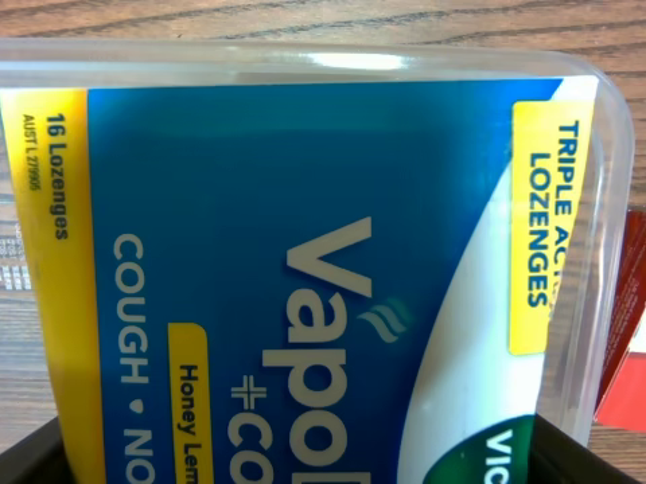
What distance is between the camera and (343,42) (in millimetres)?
171

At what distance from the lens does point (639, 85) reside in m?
0.183

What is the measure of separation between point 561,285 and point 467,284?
0.166 metres

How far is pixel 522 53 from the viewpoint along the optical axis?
17.7 cm

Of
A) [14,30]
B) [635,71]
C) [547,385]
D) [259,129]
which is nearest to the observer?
[259,129]

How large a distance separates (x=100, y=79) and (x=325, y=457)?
165mm

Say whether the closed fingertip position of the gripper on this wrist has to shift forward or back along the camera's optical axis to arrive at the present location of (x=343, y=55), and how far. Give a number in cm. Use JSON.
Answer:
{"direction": "forward", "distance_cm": 7.7}

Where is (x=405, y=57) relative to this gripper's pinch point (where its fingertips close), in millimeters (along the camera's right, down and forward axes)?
(38, -108, 79)

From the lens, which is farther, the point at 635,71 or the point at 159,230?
the point at 635,71

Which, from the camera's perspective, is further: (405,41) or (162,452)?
(405,41)

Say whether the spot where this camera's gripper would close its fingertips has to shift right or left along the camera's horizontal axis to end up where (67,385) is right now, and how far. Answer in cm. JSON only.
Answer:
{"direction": "left", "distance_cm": 3.0}

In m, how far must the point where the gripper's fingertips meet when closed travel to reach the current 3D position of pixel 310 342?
0.041

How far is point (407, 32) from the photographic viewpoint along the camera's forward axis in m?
0.172

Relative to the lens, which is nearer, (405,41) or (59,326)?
(59,326)

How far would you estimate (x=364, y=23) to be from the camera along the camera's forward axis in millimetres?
170

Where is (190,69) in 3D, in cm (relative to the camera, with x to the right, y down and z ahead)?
(-5.3, -6.9, 16.9)

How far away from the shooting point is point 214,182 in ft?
0.184

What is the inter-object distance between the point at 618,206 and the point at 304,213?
18.8 cm

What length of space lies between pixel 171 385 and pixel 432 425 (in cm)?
3.7

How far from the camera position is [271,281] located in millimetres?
58

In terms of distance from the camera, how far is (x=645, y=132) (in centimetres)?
18.8

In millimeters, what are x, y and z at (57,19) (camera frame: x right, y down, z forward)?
(-103, -87, 162)

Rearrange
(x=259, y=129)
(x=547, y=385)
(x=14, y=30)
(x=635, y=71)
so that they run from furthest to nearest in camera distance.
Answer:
(x=547, y=385)
(x=635, y=71)
(x=14, y=30)
(x=259, y=129)

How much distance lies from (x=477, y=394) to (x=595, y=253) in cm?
16.8

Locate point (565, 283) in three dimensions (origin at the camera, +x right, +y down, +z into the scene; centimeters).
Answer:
(10.8, 1.8, 20.0)

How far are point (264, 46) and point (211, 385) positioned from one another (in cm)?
14.7

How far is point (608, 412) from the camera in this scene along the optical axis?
182mm
